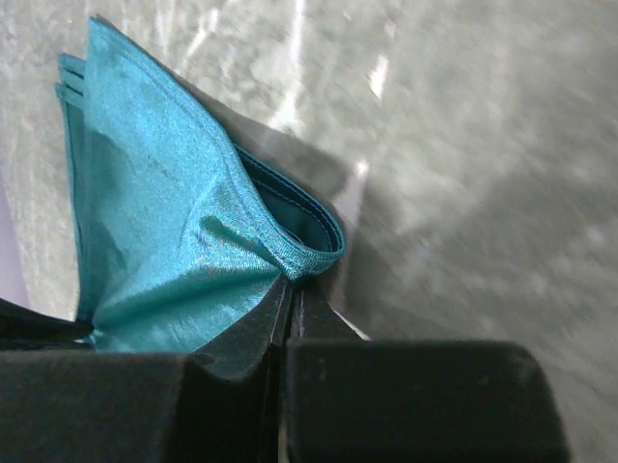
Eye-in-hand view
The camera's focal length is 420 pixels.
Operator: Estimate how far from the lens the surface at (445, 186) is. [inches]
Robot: about 4.3 in
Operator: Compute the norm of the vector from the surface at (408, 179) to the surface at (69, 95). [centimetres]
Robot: about 25.4 cm
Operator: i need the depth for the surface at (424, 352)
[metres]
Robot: about 0.034 m
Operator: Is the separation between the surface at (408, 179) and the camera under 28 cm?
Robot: yes
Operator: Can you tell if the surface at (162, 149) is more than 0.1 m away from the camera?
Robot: yes
